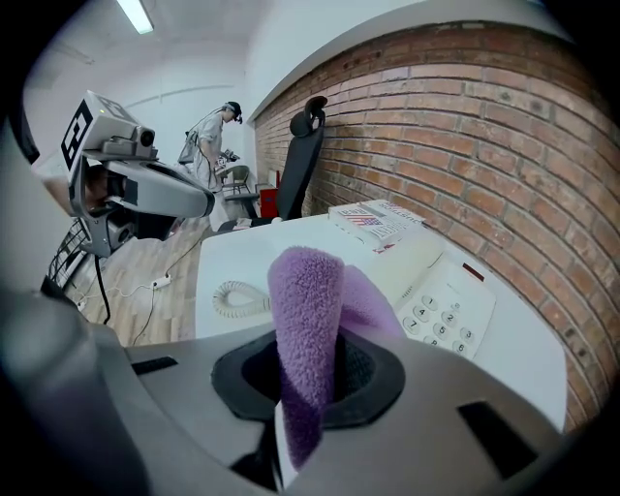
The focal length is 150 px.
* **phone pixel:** x=441, y=300
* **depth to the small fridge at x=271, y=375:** not visible
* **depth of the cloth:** 7 cm
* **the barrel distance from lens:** not in this picture
